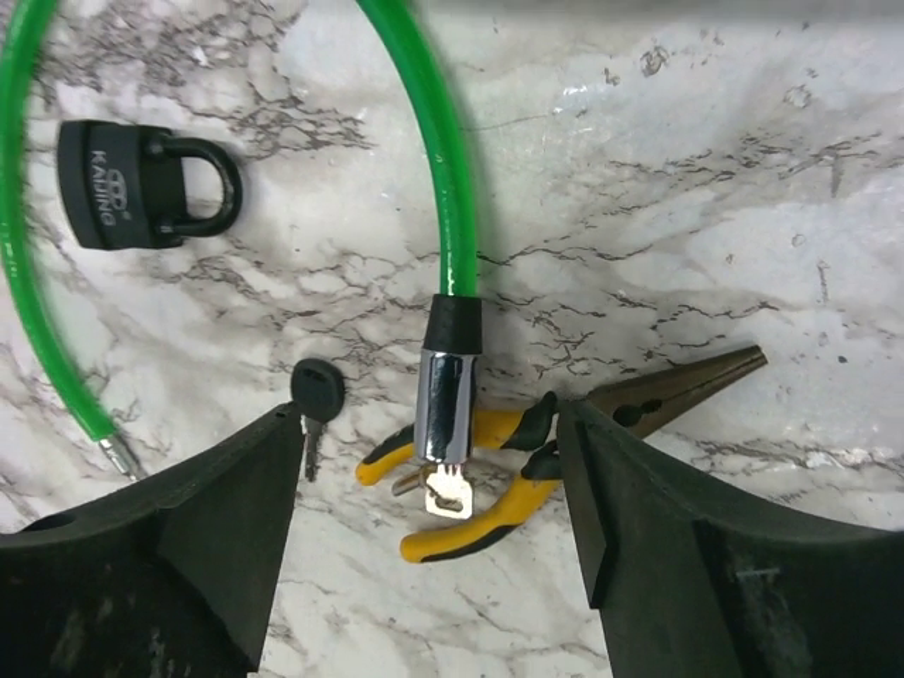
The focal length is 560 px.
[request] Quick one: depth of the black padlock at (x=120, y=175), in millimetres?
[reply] Roughly 233 millimetres from the viewpoint.
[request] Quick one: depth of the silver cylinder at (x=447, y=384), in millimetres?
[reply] Roughly 187 millimetres from the viewpoint.
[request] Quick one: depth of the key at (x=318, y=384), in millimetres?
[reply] Roughly 244 millimetres from the viewpoint.
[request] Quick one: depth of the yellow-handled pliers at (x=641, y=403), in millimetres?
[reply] Roughly 181 millimetres from the viewpoint.
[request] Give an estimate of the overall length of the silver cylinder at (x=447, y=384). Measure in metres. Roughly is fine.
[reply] It's 0.04 metres long.
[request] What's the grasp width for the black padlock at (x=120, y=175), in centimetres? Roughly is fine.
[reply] I'd estimate 5 centimetres.
